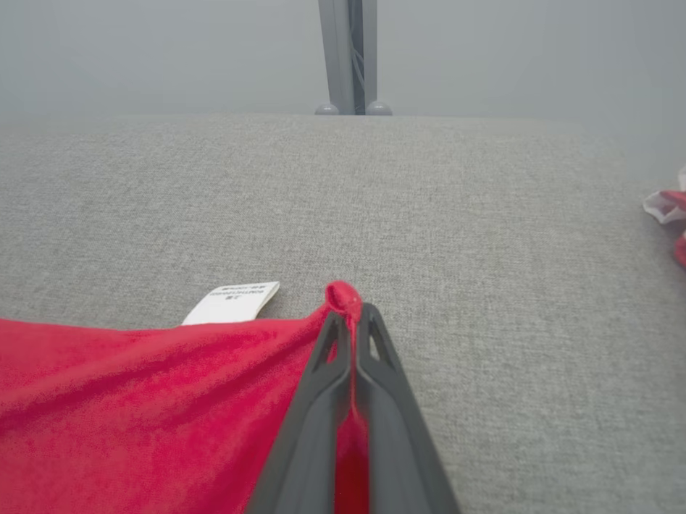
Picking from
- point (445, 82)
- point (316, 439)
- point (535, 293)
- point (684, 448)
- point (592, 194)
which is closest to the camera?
point (316, 439)

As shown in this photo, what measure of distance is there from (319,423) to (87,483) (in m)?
0.08

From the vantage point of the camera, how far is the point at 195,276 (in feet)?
0.52

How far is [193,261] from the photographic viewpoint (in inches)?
6.51

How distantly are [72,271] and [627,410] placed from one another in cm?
22.8

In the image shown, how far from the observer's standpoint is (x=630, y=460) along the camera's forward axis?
0.10m

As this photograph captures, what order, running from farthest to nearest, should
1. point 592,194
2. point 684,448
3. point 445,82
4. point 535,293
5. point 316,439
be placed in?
point 445,82, point 592,194, point 535,293, point 684,448, point 316,439

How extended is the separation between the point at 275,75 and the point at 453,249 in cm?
45.1

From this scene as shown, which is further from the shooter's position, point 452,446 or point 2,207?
point 2,207

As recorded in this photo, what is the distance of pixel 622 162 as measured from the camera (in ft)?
0.68

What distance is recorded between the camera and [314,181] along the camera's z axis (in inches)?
8.05

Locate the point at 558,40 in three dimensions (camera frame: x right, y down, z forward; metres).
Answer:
(0.261, -0.263, 0.419)

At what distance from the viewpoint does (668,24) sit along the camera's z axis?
38.0 centimetres

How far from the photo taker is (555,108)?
1.576 feet

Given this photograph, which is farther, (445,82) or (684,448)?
(445,82)

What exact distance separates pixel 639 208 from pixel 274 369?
191mm

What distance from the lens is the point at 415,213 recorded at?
0.18 m

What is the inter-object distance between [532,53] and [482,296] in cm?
43.9

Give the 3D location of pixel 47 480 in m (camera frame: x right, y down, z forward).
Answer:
(-0.085, 0.064, 0.100)

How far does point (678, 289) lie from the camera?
0.14 metres

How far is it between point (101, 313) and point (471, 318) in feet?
0.49

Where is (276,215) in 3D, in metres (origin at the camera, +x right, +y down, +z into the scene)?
(-0.034, -0.021, 0.184)

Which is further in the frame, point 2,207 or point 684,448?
point 2,207
